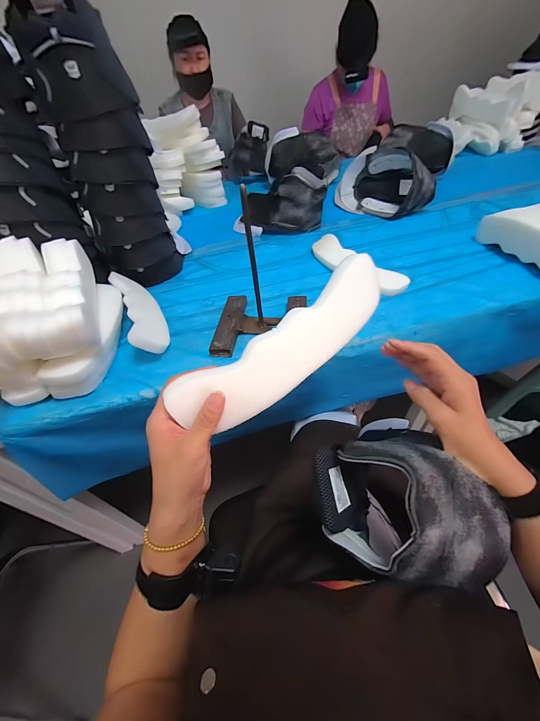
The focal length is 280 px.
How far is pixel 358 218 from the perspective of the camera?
35.38 inches

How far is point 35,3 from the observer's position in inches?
16.59

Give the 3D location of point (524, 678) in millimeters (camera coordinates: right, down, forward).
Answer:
(164, 205, 180)

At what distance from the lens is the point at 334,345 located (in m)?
0.32

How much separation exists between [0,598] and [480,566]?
4.098 feet

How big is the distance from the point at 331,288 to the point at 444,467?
21.6 cm

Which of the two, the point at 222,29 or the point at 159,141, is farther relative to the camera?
the point at 222,29

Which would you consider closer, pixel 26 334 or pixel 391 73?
pixel 26 334

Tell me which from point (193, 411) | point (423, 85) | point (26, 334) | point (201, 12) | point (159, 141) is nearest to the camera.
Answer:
point (193, 411)

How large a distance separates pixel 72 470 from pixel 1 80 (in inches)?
25.74

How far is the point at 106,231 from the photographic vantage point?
0.58 metres

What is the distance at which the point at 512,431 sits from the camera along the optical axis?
91.8 cm

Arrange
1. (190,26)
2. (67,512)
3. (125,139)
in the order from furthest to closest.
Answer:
(190,26), (67,512), (125,139)

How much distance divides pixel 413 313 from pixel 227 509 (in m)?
0.56

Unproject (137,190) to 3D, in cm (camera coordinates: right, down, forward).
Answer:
(-26.5, -34.0, 56.1)

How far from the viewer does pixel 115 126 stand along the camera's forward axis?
49.0 centimetres

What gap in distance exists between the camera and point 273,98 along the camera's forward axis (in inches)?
81.30

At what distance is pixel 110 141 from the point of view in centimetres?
49.5

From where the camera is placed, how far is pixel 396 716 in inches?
6.71

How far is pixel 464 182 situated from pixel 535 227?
3.617 feet

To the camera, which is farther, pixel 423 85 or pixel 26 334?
pixel 423 85

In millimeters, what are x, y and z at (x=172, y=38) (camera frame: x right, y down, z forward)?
(-417, -1368, 1191)

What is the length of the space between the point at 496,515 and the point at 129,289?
681mm
